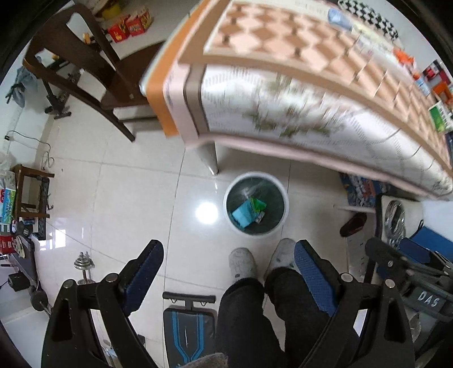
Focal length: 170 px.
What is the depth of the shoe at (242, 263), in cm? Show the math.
Actual size ≈ 13.3 cm
Edge pixels: (229, 266), (255, 261)
Size in pixels = sqrt((255 - 229)^2 + (266 - 261)^2) = 26 px
Distance from the camera = focal length * actual size / size in pixels = 170 * 13.3 / 26 = 87.0 cm
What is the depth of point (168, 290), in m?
0.87
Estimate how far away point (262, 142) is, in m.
0.30
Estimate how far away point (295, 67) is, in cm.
19.6
